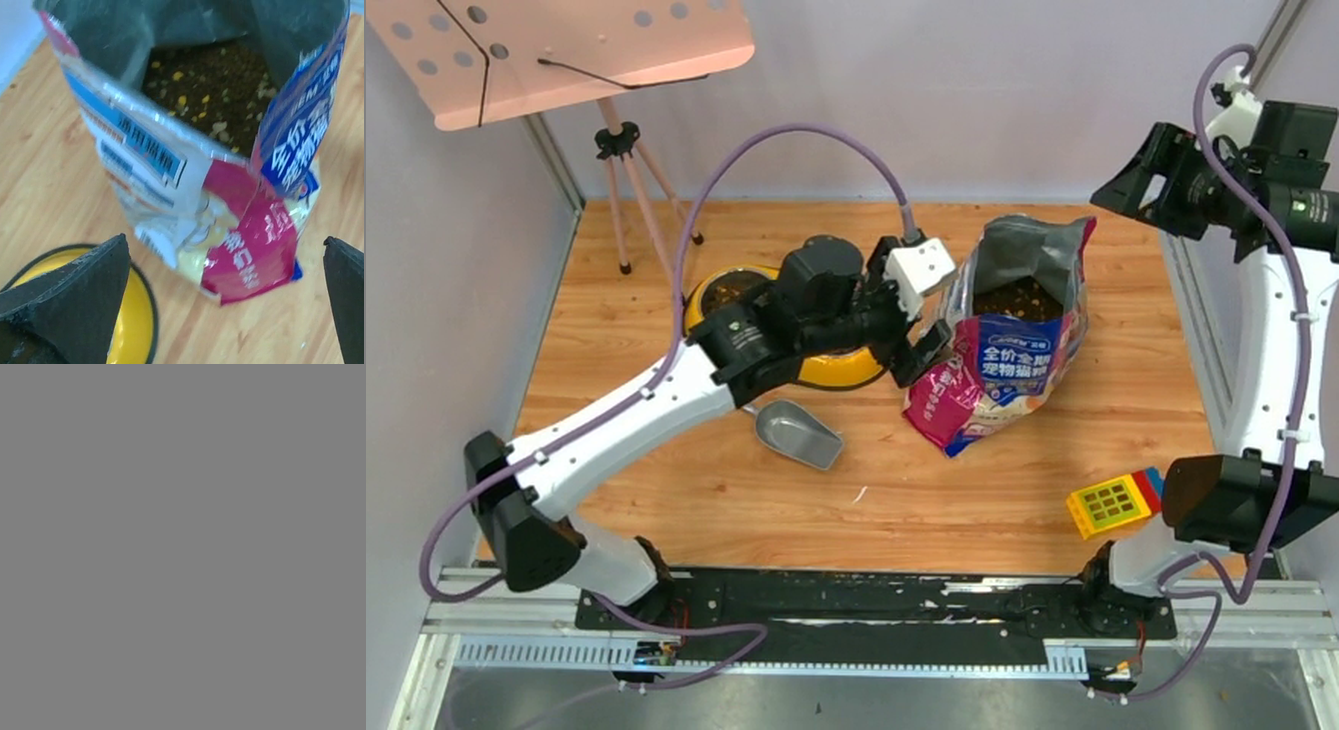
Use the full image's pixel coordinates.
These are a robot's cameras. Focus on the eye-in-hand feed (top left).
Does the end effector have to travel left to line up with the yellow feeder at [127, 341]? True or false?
true

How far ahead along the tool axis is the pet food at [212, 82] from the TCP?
About 27.4cm along the axis.

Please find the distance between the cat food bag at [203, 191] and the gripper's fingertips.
Looks like 8.2cm.

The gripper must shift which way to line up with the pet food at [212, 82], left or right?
Easy: left.

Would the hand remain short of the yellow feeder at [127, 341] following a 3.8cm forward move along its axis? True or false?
true

